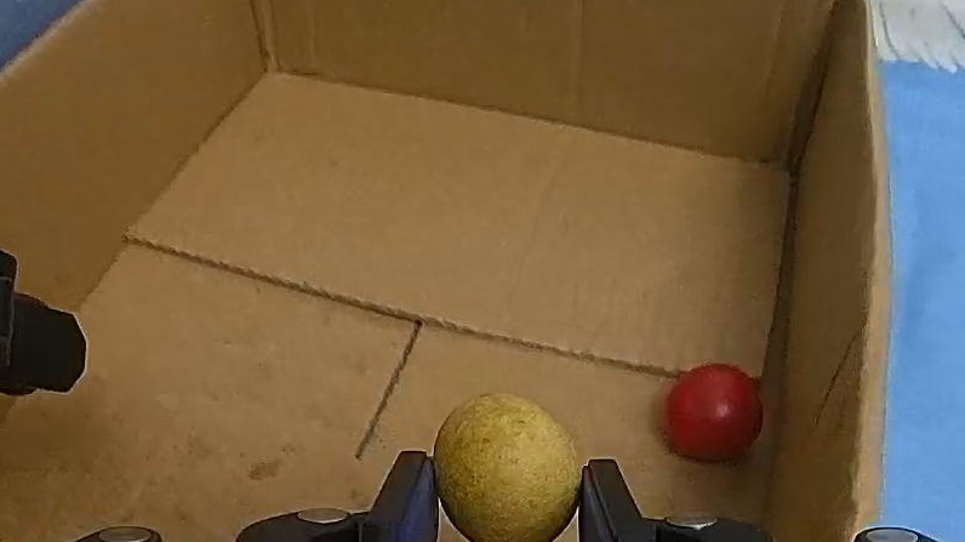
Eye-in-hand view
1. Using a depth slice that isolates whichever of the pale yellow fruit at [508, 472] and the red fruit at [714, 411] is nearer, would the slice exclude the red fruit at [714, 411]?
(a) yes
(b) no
a
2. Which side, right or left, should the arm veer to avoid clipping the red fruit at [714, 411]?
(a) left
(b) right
a
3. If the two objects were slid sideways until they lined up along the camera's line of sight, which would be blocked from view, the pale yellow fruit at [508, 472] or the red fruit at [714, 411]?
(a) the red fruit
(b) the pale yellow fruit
a
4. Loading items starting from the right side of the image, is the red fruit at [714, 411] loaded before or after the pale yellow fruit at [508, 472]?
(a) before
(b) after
a
